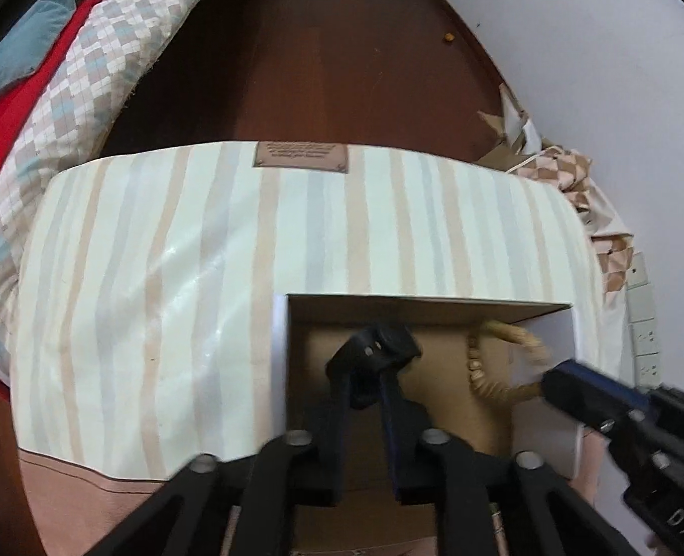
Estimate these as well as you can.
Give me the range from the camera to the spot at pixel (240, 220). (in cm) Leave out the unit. 20.5
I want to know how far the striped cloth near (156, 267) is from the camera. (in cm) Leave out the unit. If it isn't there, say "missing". 18.5
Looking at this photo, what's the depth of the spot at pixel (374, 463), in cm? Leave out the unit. 17.3
